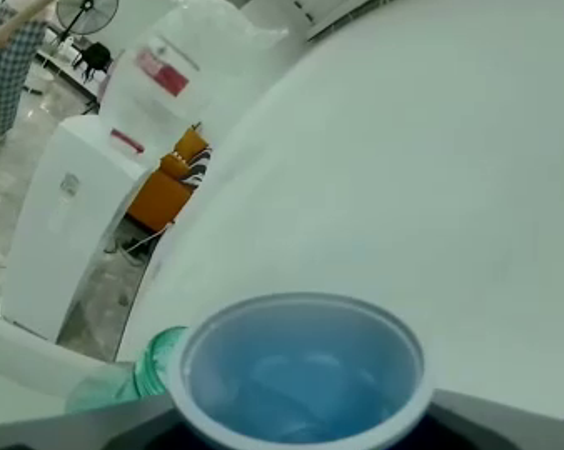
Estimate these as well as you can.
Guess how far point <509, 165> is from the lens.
18.1 cm
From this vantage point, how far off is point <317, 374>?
10.1 cm
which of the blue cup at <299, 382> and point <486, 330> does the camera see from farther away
point <486, 330>
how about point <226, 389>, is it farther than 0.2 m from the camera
no
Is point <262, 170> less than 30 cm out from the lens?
no
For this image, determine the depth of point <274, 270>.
36.8 cm
